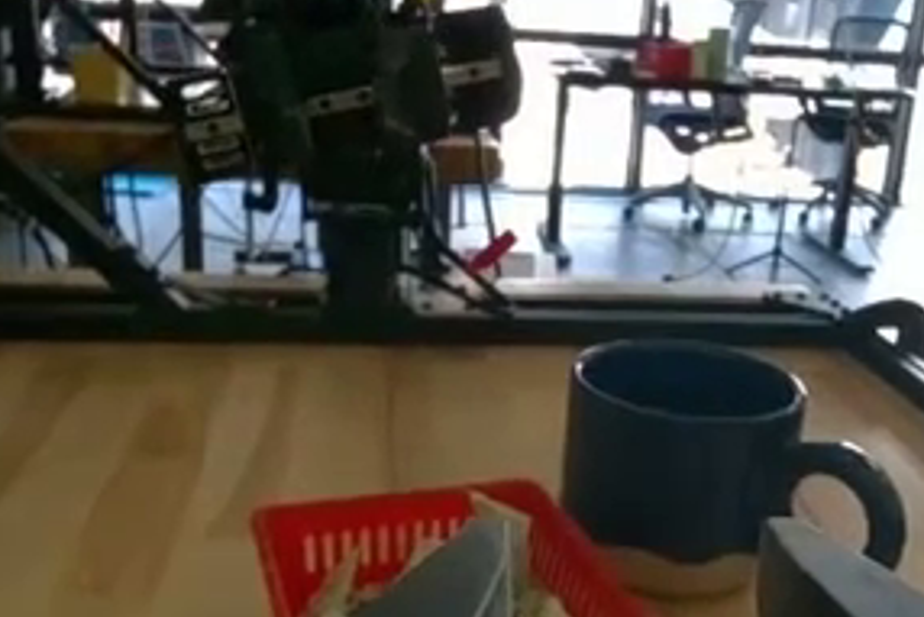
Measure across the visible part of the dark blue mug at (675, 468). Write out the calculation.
Actual size: about 13.6 cm
Edges: (563, 468), (883, 468)
Apparent size = 883 - 563 = 320 px
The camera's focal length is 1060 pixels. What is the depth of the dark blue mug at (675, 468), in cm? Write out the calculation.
Depth = focal length * actual size / apparent size = 1060 * 13.6 / 320 = 45.0 cm
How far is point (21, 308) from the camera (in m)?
0.713
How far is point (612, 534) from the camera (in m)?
0.452
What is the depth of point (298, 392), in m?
0.651
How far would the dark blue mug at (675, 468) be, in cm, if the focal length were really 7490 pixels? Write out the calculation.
Depth = focal length * actual size / apparent size = 7490 * 13.6 / 320 = 318.3 cm
